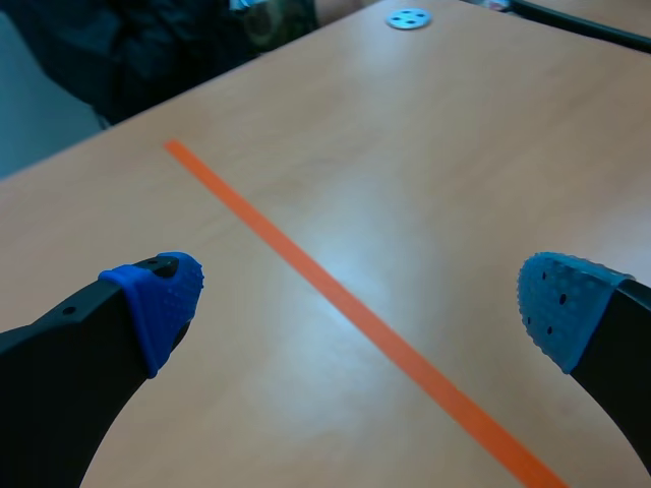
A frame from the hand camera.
Let me know whether the surface at 381,422 is farther from the camera than 50 centimeters.
[1] Yes [2] No
[2]
distance camera the surface at 272,410
[1] 13.4 centimeters [2] 29.5 centimeters
[2]
Of the surface at 197,130 and the surface at 435,460, which is a longer way from the camera?
[1] the surface at 435,460 [2] the surface at 197,130
[2]
Measure the straight-line distance from the surface at 157,167 to the surface at 381,422.
[1] 21.0 centimeters [2] 37.6 centimeters [3] 11.7 centimeters
[2]
From this vantage point, how far off is the surface at 64,241?
[1] 41.3 centimeters [2] 67.0 centimeters
[1]
Range to the surface at 157,167?
[1] 47.0 centimeters [2] 23.6 centimeters
[1]
Looking at this photo, what's the depth of the surface at 194,25?
[1] 140.8 centimeters [2] 578.1 centimeters [3] 69.5 centimeters [4] 285.3 centimeters
[3]
